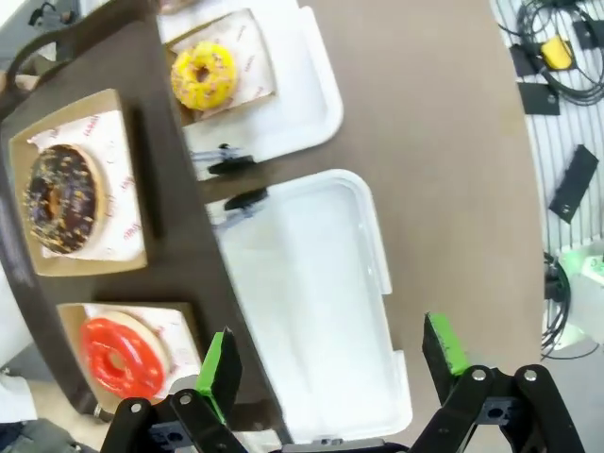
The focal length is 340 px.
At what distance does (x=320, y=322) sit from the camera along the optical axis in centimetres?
49.2

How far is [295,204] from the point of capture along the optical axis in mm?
448

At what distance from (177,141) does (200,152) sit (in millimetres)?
216

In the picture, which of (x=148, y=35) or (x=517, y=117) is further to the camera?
(x=517, y=117)

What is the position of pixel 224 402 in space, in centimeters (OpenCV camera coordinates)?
(-2.7, 6.0, 10.8)

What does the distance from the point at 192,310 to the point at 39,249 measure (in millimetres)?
156

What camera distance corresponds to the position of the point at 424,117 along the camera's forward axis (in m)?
0.41

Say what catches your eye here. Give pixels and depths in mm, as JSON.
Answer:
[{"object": "paper liner", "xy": [122, 179], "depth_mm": 224}, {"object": "yellow donut", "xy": [204, 74], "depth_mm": 410}, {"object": "chocolate donut", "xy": [58, 198], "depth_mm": 221}]

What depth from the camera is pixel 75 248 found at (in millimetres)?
230

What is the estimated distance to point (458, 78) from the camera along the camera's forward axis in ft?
1.27

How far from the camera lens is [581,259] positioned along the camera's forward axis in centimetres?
52.7

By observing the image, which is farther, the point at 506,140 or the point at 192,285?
the point at 506,140

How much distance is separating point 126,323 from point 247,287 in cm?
25.4

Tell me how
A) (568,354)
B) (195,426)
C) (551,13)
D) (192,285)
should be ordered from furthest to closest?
(568,354) > (551,13) > (192,285) > (195,426)

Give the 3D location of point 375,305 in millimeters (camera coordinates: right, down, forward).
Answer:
(105, 105, 467)

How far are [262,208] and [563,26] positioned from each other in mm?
675

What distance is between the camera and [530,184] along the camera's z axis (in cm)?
40.2

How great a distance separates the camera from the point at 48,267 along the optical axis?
0.800 ft
